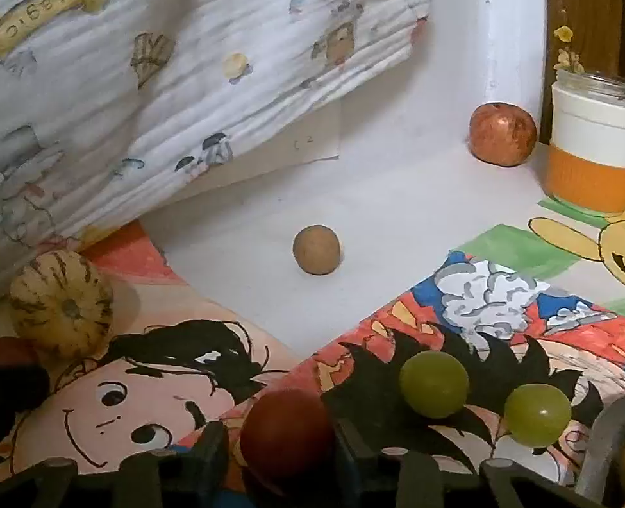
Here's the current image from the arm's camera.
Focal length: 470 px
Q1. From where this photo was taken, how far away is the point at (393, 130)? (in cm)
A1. About 39.7 cm

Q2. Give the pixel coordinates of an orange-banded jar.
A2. (597, 146)

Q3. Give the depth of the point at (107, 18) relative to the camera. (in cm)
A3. About 19.1 cm

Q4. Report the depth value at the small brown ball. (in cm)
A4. About 25.8 cm

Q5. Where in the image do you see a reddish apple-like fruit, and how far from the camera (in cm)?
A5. (502, 134), 39.9 cm

